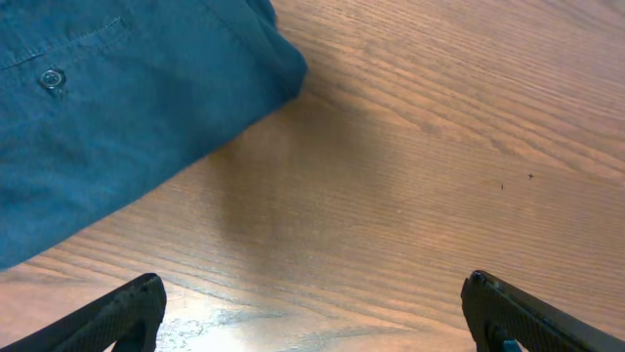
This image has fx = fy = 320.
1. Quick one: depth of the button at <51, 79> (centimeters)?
The camera is 22.1 cm from the button at <51, 79>.
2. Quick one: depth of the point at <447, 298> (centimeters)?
The camera is 28.0 cm from the point at <447, 298>.
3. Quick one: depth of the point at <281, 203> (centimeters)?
The camera is 26.8 cm from the point at <281, 203>.
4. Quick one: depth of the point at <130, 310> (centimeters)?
The camera is 7.8 cm from the point at <130, 310>.
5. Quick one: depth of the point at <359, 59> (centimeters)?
The camera is 31.2 cm from the point at <359, 59>.
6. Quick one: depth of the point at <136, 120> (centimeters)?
The camera is 22.3 cm from the point at <136, 120>.
